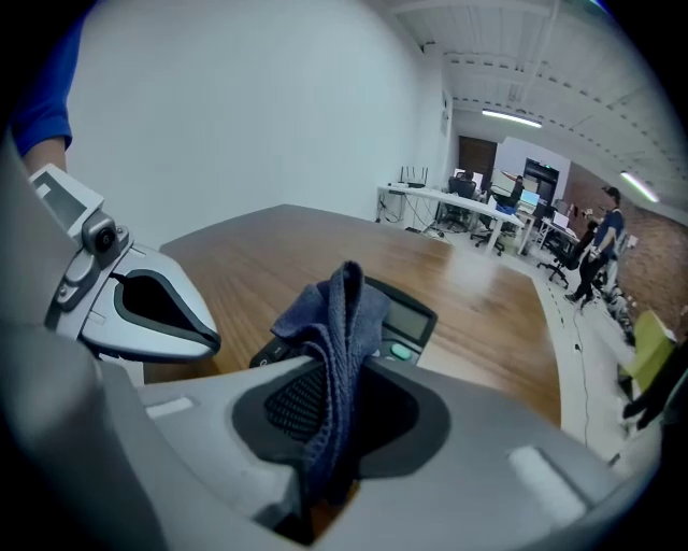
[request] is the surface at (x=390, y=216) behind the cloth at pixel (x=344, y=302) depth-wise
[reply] Yes.
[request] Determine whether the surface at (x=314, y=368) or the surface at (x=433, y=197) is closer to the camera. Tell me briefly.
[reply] The surface at (x=314, y=368), it seems.
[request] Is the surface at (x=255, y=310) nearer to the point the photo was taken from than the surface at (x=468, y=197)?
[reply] Yes.
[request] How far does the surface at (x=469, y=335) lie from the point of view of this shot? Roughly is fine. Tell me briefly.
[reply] About 17 centimetres from the camera.
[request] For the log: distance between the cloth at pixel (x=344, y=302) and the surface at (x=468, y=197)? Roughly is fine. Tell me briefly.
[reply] Around 307 centimetres, point to point.
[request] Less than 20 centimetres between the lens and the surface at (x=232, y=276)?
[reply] No.
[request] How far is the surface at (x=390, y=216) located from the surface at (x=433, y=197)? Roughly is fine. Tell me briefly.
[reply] Close to 46 centimetres.
